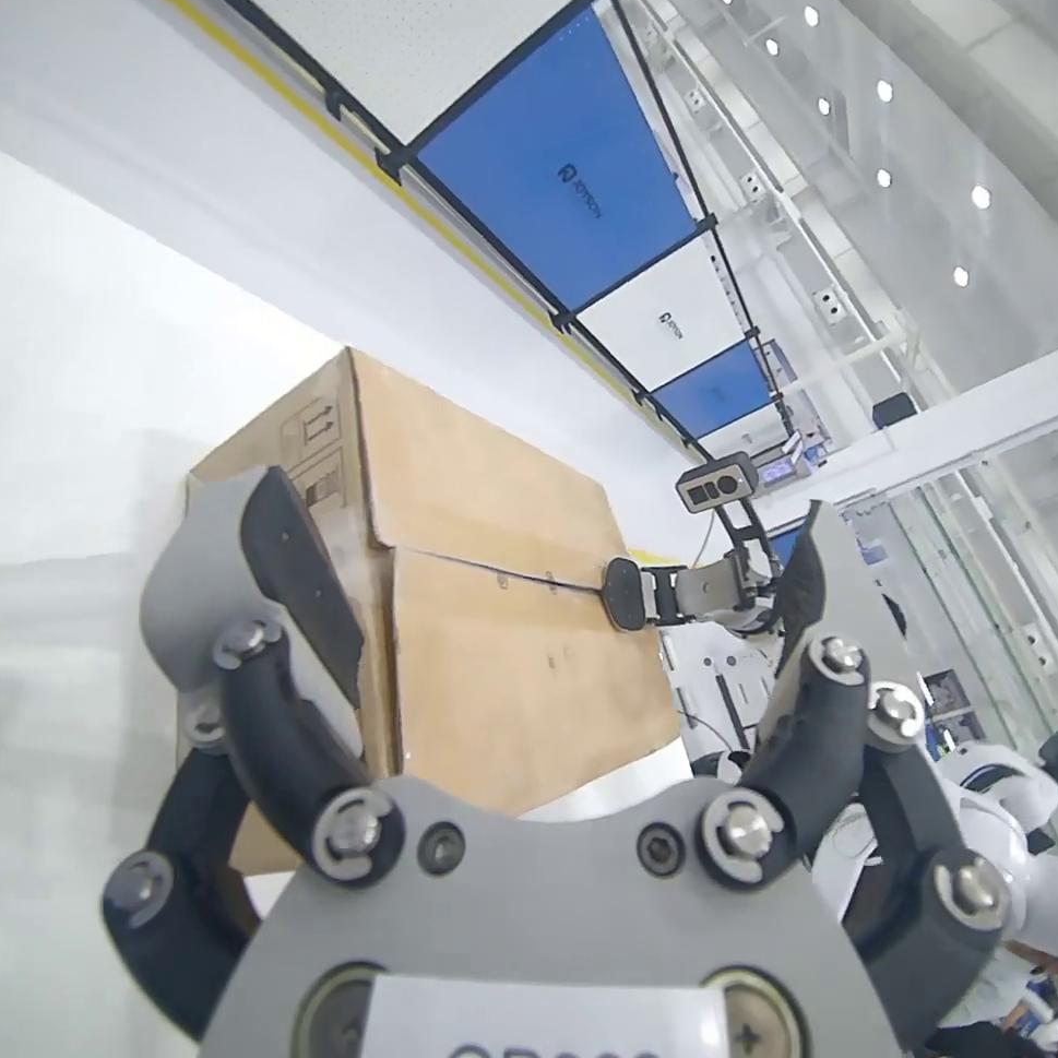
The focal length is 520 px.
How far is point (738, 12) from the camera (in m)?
6.026
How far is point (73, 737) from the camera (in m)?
0.240
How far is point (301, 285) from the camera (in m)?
1.518
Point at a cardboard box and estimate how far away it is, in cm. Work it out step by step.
Pixel: (470, 551)
Edges: (322, 367), (583, 784)
Size in the image = √((583 - 322)² + (784 - 367)²) = 492 px
True size ≈ 27.2 cm
Distance = focal length × true size / size in the image = 520 × 27.2 / 492 = 28.7 cm
